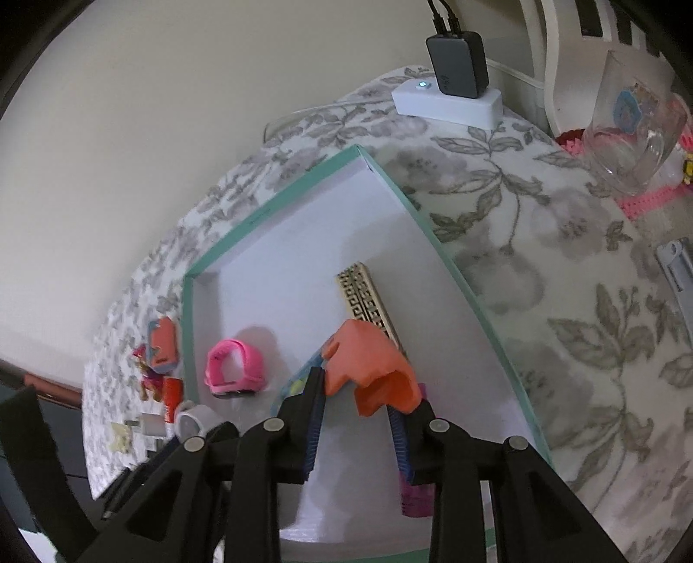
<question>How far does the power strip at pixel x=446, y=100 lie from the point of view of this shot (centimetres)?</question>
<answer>18.9 cm</answer>
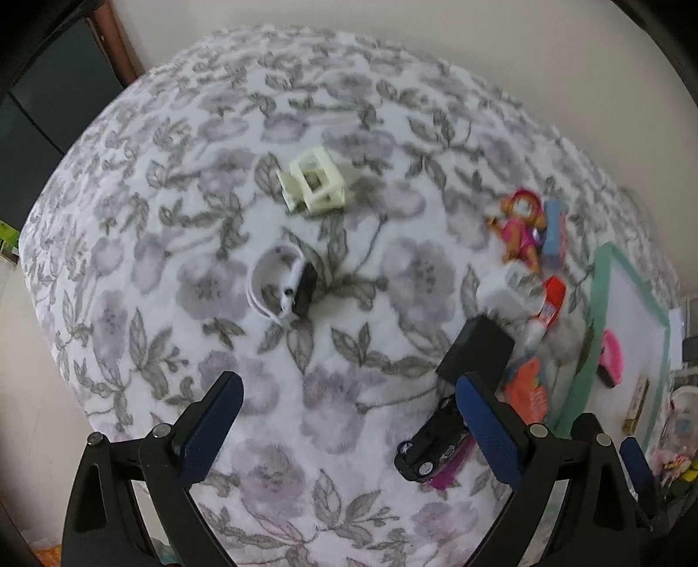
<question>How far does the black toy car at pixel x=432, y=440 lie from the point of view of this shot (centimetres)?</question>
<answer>15.5 cm</answer>
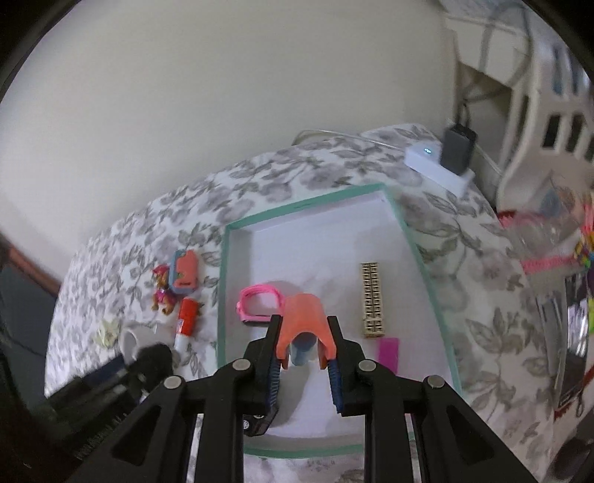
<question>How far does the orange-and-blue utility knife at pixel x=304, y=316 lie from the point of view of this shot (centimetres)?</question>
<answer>9.9 cm</answer>
